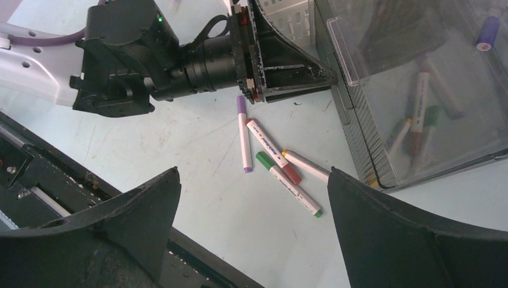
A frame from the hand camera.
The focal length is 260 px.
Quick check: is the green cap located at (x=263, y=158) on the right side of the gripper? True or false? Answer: True.
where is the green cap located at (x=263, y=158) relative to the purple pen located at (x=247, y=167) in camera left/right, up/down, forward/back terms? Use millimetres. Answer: 24 to the right / 13 up / 3 back
